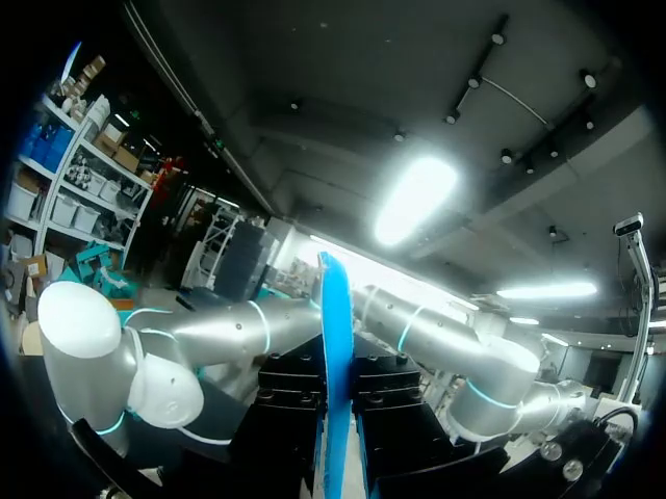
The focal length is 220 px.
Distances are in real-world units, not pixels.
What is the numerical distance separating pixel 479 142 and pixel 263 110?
10.007 feet

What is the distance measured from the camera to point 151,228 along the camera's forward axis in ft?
6.352

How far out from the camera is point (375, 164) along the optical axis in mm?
2796

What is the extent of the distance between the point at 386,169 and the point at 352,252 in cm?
329.6

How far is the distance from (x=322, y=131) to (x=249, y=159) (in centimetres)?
158.8

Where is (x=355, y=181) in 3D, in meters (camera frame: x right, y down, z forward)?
(0.270, -1.312, 3.677)

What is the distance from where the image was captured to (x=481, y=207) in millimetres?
2536

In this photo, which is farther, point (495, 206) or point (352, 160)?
point (352, 160)

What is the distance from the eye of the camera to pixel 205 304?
140.8 centimetres

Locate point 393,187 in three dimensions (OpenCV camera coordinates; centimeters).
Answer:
(86.0, -110.2, 332.1)

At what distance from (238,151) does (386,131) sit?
99.93 inches

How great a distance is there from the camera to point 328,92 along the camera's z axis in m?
2.084

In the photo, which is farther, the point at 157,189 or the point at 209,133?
the point at 209,133

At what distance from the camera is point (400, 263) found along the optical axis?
18.442 ft

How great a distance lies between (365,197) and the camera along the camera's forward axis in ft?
13.192

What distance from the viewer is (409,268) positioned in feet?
18.259

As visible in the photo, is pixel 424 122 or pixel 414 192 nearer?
pixel 424 122

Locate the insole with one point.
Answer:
(333, 374)
